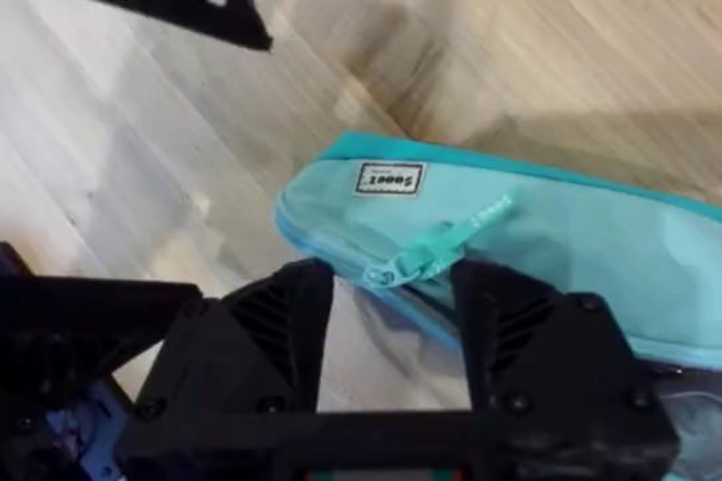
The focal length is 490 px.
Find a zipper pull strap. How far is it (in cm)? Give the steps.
Pixel: (432, 251)
Opposite edges: (373, 288), (513, 205)
Size in pixels = sqrt((513 - 373)^2 + (288 - 205)^2) = 163 px
Real size: about 7.1 cm
Distance from the camera = focal length * real size / size in pixels = 490 * 7.1 / 163 = 21.3 cm
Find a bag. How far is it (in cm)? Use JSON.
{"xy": [397, 206], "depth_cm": 22.9}
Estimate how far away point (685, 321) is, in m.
0.195
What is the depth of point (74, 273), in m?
0.365
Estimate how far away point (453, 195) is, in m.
0.226
